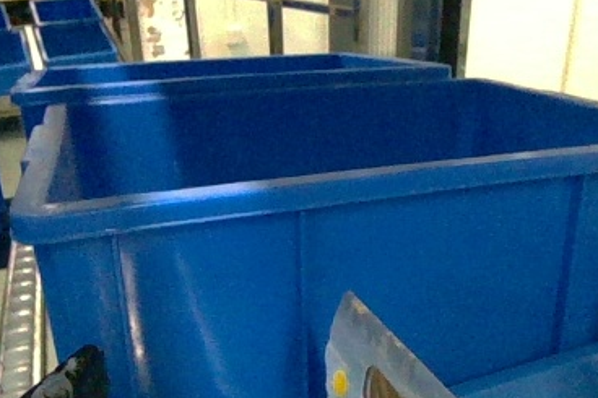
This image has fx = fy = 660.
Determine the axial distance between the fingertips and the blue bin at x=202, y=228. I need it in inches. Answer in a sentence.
Only counting the approach direction, the blue bin at x=202, y=228 is forward of the fingertip plane by 8.2 inches.
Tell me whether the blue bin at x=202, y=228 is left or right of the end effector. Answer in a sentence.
Relative to my fingers, the blue bin at x=202, y=228 is on my left.
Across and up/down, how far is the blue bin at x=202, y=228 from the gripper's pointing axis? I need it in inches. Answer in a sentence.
The in-plane displacement from the gripper axis to the blue bin at x=202, y=228 amounts to 2.7 inches left and 4.2 inches down.
